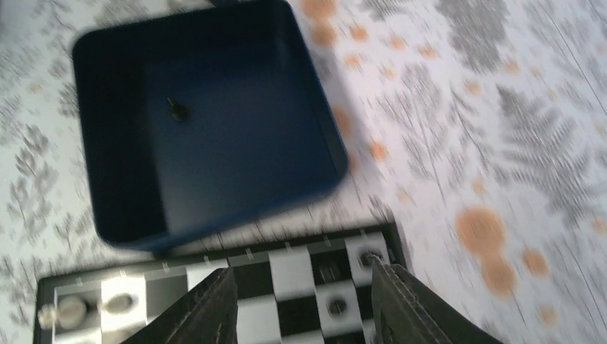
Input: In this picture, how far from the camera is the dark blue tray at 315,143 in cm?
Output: ~29.3 centimeters.
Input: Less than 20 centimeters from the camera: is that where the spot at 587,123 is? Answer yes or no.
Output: No.
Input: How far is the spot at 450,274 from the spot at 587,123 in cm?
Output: ~23.0 centimeters.
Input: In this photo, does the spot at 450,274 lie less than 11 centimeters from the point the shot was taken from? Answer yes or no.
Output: No.
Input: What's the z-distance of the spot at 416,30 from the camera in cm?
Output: ~34.3 centimeters.
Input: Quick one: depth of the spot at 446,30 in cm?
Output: ~34.6 centimeters.
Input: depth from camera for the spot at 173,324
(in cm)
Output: ~6.0 centimeters.
